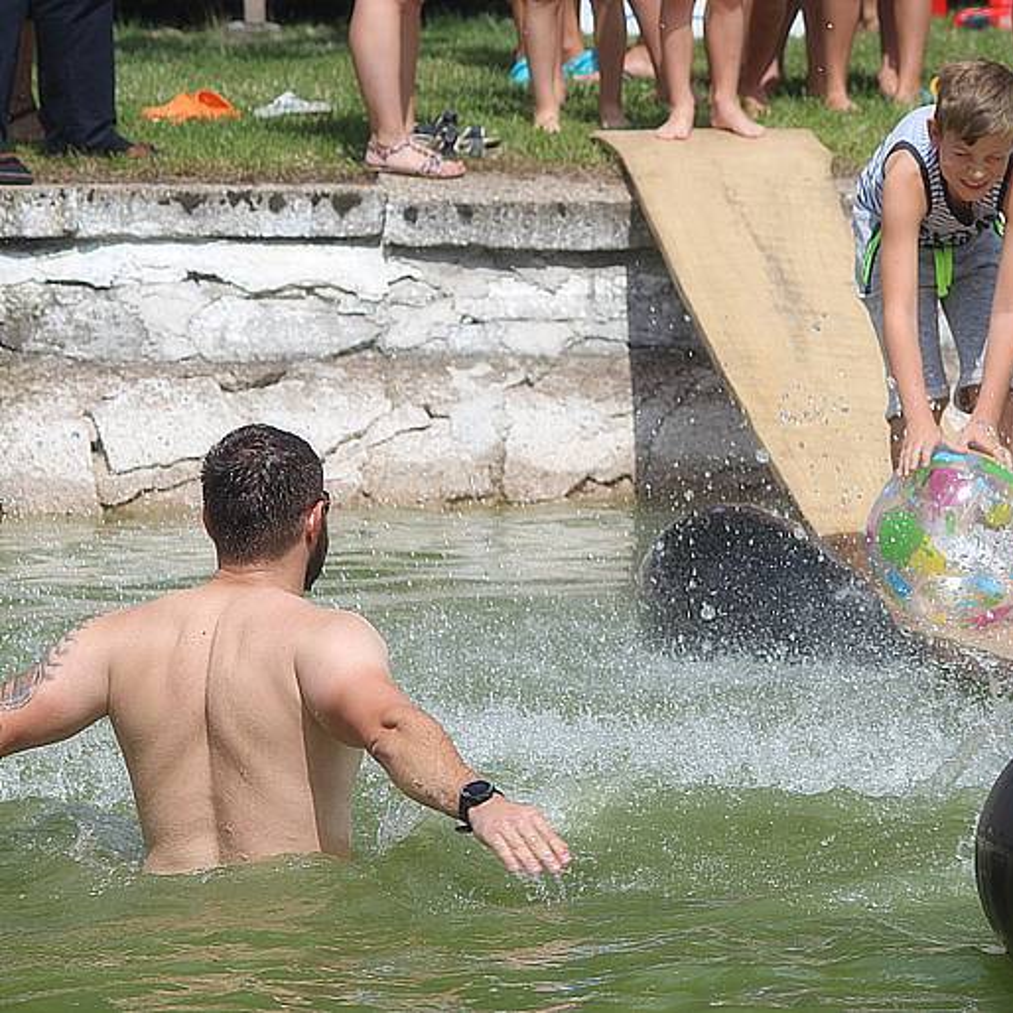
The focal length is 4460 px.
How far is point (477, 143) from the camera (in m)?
18.894
